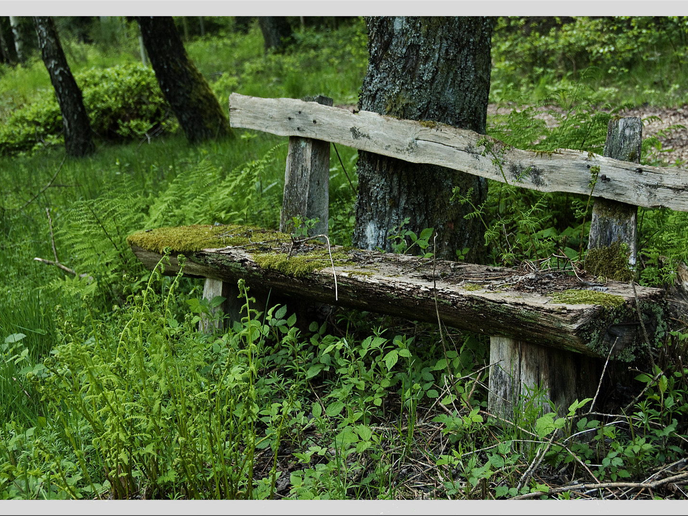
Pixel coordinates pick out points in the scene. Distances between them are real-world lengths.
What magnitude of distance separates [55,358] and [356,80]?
9.00m

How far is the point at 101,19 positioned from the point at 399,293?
2072 centimetres

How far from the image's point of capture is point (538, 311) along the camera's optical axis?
2081 millimetres

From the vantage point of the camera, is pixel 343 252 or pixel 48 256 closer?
pixel 343 252

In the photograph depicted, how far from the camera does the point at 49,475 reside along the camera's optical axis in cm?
209

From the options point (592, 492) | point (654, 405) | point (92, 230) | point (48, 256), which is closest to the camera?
point (592, 492)

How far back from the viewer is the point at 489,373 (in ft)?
8.36

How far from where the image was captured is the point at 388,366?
2.27 m

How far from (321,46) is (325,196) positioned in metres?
12.7

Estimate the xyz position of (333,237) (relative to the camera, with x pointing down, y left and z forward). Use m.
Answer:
(-0.15, 0.08, 4.00)

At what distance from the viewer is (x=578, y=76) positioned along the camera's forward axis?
942 centimetres

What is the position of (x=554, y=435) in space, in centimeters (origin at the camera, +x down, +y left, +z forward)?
(72, -86, 224)

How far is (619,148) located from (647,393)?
3.79ft

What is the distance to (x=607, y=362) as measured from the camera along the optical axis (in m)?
2.14

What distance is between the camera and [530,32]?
461 inches

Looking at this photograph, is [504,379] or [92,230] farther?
[92,230]

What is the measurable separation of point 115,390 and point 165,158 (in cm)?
577

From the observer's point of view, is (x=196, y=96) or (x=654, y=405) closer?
(x=654, y=405)

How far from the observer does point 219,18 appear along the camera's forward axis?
75.6ft

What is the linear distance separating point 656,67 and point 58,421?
971cm

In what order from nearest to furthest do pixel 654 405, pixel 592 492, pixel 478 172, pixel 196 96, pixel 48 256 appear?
pixel 592 492, pixel 654 405, pixel 478 172, pixel 48 256, pixel 196 96

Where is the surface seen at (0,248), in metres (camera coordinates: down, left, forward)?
(-0.09, 3.23, 5.31)

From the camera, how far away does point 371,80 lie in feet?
11.0
